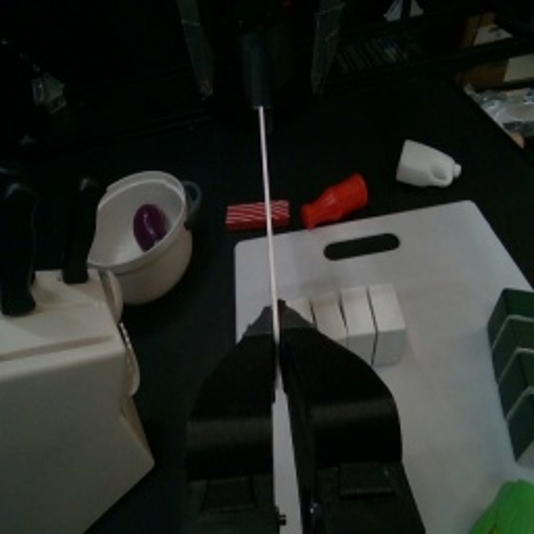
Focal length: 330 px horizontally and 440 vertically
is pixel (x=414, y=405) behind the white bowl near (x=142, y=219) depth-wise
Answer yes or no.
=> no
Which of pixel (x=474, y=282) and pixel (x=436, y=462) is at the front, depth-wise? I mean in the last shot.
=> pixel (x=436, y=462)
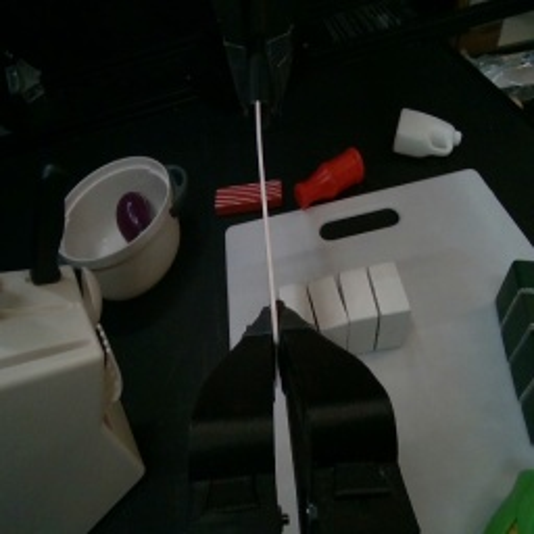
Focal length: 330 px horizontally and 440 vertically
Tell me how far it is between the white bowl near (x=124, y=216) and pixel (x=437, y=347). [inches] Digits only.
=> 13.1
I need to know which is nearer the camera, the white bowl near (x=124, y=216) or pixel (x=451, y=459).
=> pixel (x=451, y=459)
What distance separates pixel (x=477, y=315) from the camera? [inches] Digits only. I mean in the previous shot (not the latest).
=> 12.7
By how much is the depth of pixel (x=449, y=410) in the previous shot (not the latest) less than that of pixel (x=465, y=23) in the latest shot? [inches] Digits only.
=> 12.2
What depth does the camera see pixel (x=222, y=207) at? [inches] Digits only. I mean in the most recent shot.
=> 16.3
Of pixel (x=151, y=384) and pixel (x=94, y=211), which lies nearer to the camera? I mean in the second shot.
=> pixel (x=151, y=384)
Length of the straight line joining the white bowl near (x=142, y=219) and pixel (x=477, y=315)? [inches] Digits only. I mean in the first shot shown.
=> 14.5
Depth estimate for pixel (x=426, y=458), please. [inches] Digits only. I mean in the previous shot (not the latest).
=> 10.2
